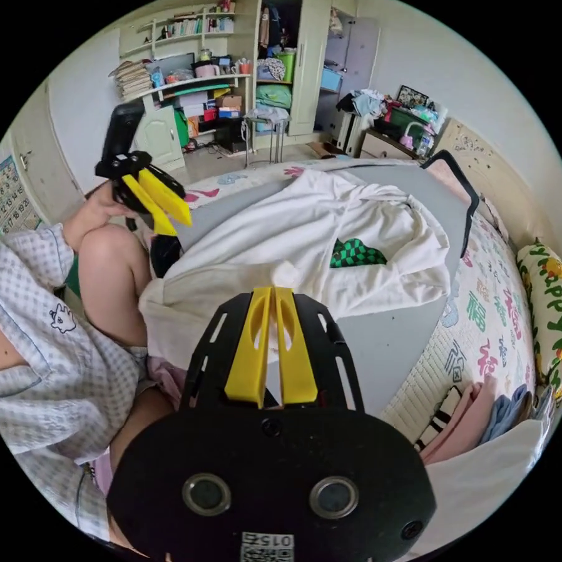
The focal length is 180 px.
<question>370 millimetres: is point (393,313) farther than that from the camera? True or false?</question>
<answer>False</answer>
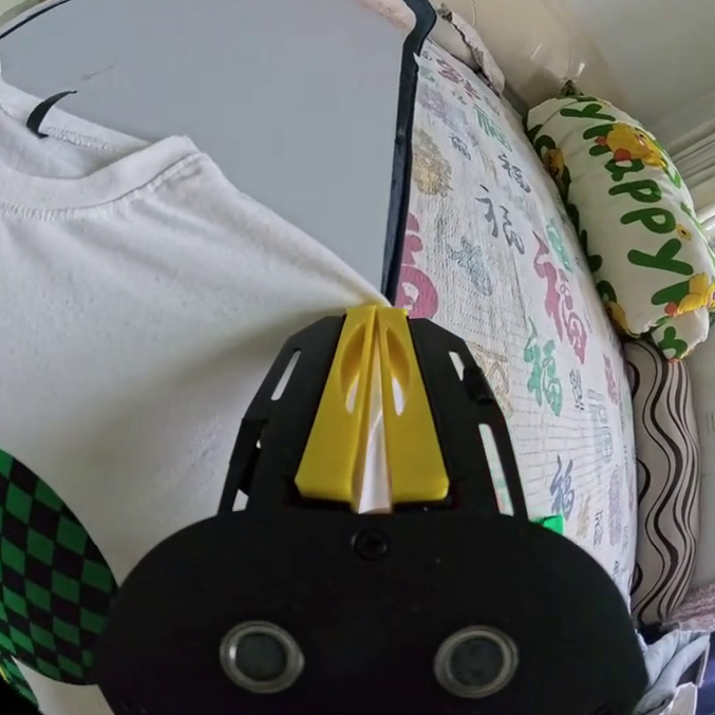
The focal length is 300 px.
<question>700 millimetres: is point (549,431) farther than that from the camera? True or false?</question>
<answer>False</answer>
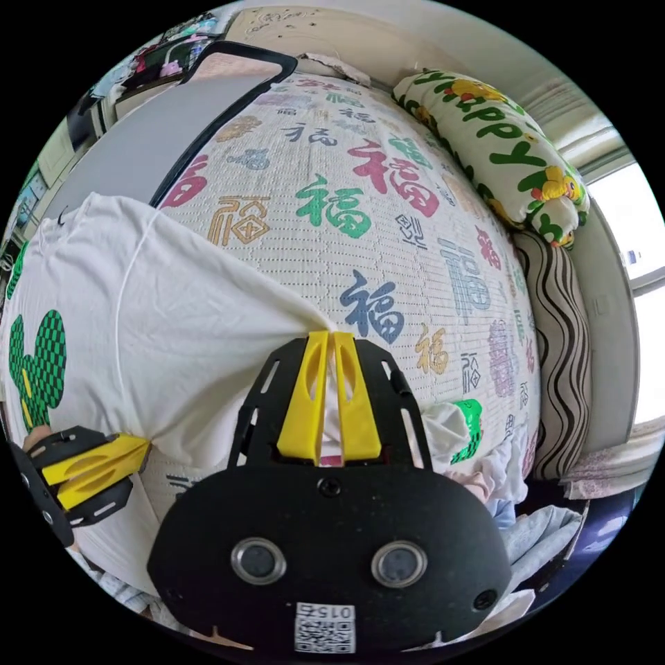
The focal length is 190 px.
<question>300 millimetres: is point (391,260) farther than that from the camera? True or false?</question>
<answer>False</answer>
